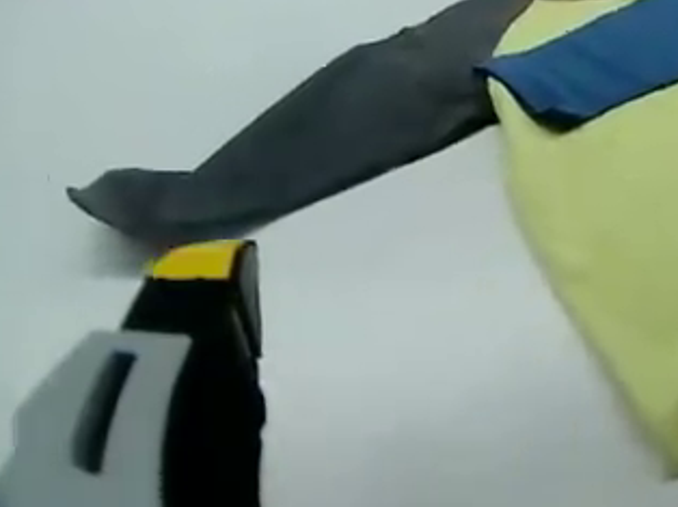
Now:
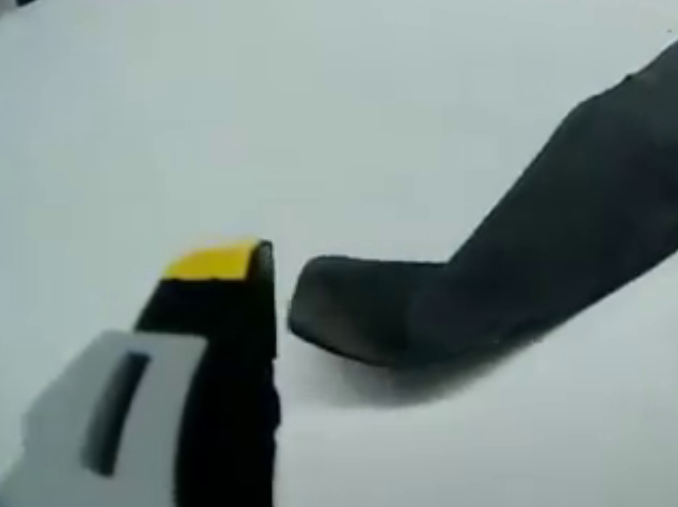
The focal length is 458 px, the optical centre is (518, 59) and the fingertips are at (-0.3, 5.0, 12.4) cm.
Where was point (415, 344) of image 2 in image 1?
[162, 223]
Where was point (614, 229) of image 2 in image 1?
[339, 149]
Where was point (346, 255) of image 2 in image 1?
[141, 168]
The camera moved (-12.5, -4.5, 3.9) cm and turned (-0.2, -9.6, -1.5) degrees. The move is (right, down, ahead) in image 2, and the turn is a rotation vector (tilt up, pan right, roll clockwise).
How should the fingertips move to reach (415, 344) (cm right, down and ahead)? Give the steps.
Same point in image 1: (162, 223)
Lens distortion: too large to triangulate
Depth ≈ 18.3 cm
Right of the camera ≈ -4.9 cm
Down from the camera ≈ 13.6 cm
From the fingertips = (right, down, depth) − fingertips = (-4.9, 13.6, 18.3) − (-0.3, 5.0, 12.4) = (-4.6, 8.6, 5.9) cm
Between the fingers? no
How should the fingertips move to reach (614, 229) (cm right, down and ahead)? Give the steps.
Same point in image 1: (339, 149)
Lens distortion: too large to triangulate
Depth ≈ 24.9 cm
Right of the camera ≈ 5.5 cm
Down from the camera ≈ 9.9 cm
From the fingertips = (right, down, depth) − fingertips = (5.5, 9.9, 24.9) − (-0.3, 5.0, 12.4) = (5.8, 4.9, 12.5) cm
Between the fingers? no
